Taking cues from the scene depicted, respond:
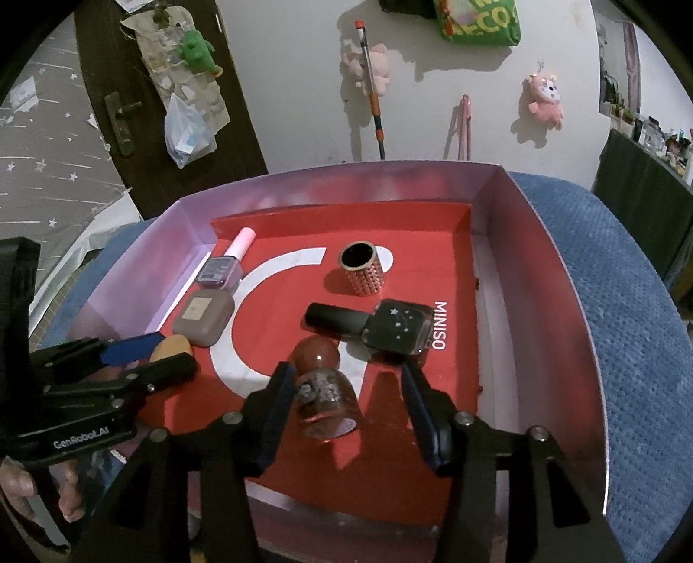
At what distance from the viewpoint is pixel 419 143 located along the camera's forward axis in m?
1.040

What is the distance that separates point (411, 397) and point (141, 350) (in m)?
0.191

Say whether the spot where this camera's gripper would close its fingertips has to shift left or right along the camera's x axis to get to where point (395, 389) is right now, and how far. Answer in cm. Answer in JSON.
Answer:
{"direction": "right", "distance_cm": 2.5}

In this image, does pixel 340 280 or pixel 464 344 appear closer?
pixel 464 344

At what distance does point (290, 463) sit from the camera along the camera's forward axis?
118mm

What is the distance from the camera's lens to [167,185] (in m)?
0.752

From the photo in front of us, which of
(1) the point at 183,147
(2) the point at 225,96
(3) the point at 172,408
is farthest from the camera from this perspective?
(2) the point at 225,96

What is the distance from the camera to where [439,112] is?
35.04 inches

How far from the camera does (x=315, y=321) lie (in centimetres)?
16.3

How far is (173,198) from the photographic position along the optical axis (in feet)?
2.590

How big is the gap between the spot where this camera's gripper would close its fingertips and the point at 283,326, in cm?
7.2

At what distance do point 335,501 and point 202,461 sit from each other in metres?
0.079

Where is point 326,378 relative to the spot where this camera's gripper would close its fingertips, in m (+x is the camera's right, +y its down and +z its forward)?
(-0.010, -0.002, -0.014)

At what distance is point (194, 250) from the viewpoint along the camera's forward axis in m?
0.271

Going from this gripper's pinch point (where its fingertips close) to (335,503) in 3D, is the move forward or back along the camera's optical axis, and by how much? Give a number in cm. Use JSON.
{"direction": "back", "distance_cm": 2.9}

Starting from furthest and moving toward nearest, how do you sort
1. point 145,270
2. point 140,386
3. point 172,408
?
point 145,270
point 172,408
point 140,386

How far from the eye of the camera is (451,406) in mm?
85

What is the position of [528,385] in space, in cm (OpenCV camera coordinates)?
(9.1, 4.3, 10.7)

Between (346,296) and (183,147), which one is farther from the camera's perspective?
(183,147)

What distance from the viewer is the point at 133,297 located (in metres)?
0.194

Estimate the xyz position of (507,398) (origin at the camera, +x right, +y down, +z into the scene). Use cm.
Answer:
(8.6, 5.2, 11.7)

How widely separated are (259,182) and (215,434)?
20.9 centimetres

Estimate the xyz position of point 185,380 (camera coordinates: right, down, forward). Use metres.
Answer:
(-0.118, 0.058, 0.162)

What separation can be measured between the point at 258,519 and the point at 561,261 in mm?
189

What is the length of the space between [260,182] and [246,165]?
47.74 inches

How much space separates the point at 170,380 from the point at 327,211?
0.582 feet

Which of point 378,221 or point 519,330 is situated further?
point 378,221
